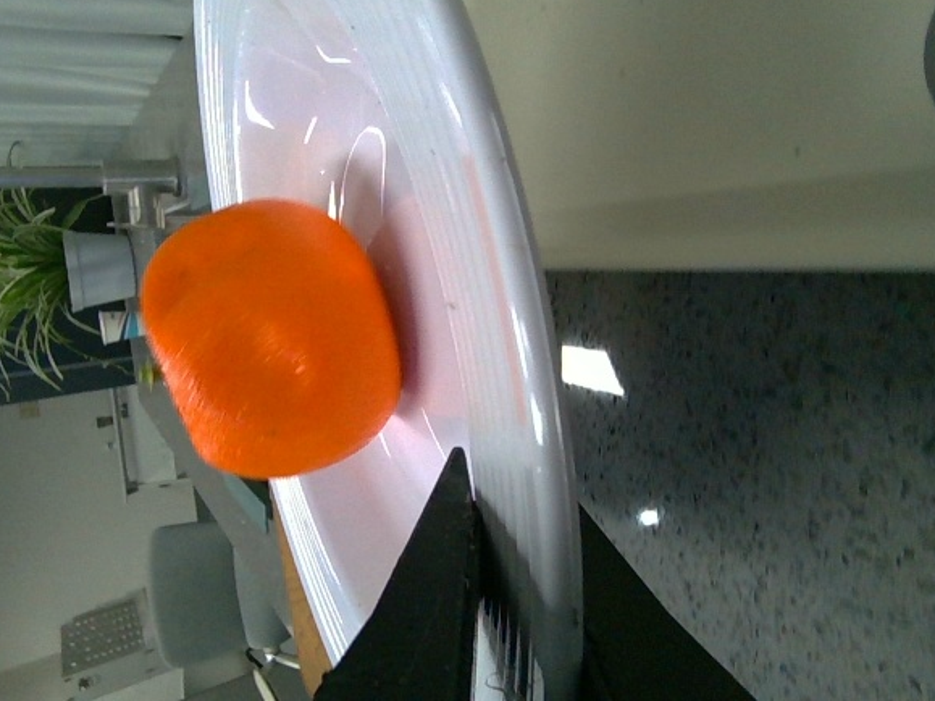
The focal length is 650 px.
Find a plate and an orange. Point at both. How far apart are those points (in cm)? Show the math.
Plate: pixel (349, 99), depth ≈ 15.3 cm
Orange: pixel (270, 330), depth ≈ 14.1 cm
Gap in the image plane ≈ 5.7 cm
Depth gap = 15.3 − 14.1 = 1.2 cm
Total distance = √(gap in the image plane² + depth gap²) = √(5.7² + 1.2²) = 5.8 cm
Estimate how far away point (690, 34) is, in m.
0.169
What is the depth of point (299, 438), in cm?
14.4
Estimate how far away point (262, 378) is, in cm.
14.0
